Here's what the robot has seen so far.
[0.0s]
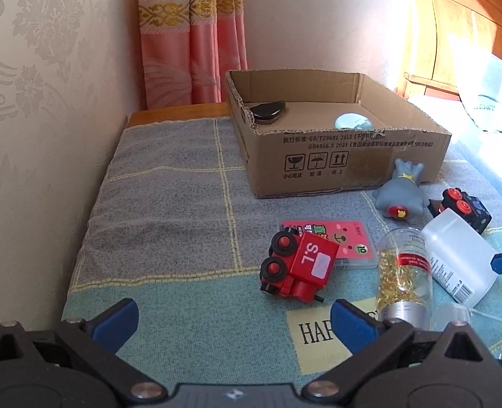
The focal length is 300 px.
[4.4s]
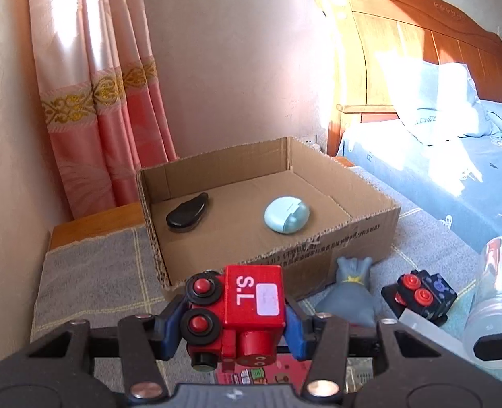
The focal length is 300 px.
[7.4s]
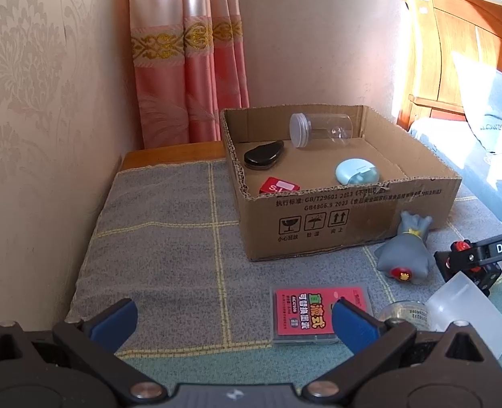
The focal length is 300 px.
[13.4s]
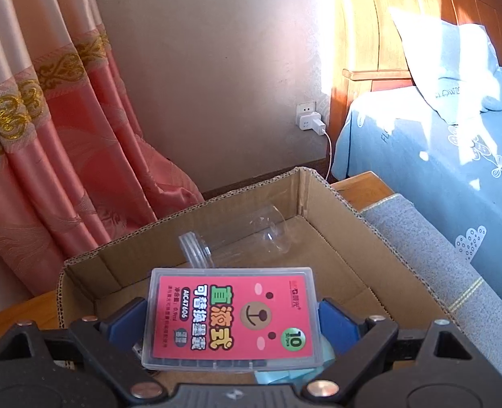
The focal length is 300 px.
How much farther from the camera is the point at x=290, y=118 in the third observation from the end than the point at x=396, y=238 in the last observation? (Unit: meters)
0.926
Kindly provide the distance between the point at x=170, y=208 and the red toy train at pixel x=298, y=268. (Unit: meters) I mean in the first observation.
0.145
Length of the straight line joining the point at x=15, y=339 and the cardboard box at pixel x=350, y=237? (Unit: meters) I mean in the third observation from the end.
0.374
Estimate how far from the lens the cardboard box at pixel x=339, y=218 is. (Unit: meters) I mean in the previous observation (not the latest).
0.274
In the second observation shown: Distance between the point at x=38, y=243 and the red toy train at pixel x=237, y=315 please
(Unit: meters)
0.398
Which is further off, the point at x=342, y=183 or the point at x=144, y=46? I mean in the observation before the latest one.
point at x=144, y=46
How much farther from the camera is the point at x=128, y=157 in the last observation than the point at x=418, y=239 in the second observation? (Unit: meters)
0.230
